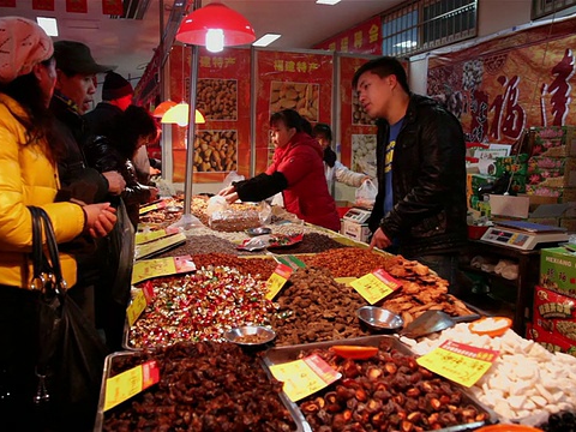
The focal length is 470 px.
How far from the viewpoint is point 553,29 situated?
4.71 m

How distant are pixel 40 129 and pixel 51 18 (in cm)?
824

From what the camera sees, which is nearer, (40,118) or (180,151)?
(40,118)

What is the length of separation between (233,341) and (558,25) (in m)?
4.80

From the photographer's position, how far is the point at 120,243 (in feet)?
6.89

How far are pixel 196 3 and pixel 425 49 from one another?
4.18 m

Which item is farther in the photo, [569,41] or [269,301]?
[569,41]

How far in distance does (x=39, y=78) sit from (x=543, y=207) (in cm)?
366

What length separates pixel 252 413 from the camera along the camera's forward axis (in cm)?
111

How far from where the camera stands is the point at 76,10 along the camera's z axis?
5262 millimetres

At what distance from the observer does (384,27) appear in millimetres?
8097

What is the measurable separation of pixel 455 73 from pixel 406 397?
5892mm

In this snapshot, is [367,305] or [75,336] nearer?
[75,336]

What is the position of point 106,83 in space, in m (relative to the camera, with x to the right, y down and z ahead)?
(-1.51, -1.10, 3.86)

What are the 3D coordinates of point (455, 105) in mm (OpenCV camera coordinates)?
(2197, -1459, 6249)

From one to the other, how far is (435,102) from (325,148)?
3.50 m

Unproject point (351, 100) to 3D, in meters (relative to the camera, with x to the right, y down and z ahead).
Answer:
(0.93, -1.71, 6.99)

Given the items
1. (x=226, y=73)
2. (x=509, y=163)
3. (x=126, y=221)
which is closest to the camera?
(x=126, y=221)

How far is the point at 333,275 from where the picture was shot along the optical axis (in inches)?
88.9

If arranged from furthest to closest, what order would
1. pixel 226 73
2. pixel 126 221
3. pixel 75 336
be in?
pixel 226 73
pixel 126 221
pixel 75 336

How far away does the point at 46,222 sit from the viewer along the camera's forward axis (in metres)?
1.37

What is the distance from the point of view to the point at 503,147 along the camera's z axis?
5.19 metres

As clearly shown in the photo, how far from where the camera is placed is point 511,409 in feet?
3.84
